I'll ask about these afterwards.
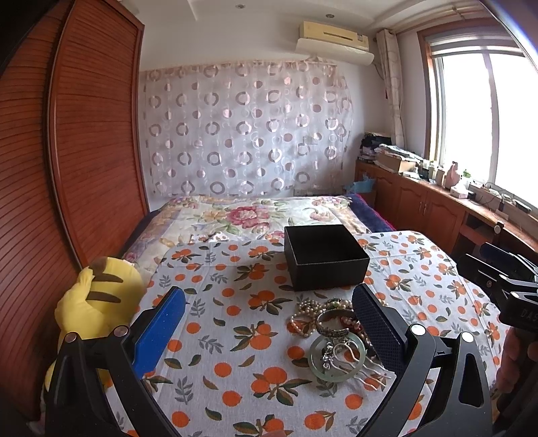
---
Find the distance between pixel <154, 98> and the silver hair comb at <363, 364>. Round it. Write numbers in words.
Two hundred fifty centimetres
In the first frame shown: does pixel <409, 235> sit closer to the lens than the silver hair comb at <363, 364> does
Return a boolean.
False
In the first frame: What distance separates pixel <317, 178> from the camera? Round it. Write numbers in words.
Two hundred twenty-five centimetres
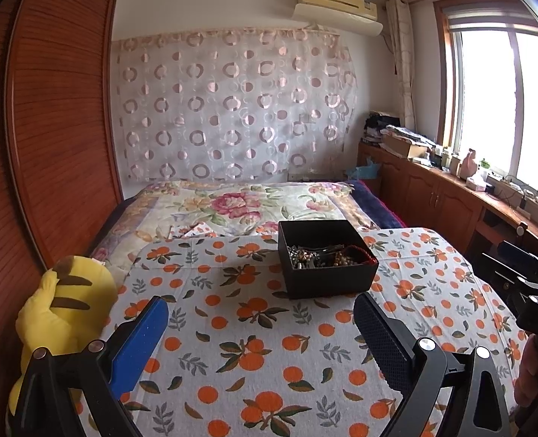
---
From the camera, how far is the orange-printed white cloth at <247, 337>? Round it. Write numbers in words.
Twenty-five centimetres
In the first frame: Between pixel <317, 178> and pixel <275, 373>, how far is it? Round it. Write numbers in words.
Two hundred twenty-four centimetres
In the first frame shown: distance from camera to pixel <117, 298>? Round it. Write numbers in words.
Forty centimetres
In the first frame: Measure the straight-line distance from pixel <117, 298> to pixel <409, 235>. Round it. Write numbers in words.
Eighty-one centimetres
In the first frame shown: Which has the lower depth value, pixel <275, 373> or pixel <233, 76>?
Pixel <275, 373>
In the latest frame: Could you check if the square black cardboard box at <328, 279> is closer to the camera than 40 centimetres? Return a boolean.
True
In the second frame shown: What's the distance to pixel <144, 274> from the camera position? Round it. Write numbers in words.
Thirty-four centimetres
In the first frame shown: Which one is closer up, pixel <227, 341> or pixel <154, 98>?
Pixel <227, 341>
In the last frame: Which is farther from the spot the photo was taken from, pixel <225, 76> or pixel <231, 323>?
Pixel <225, 76>
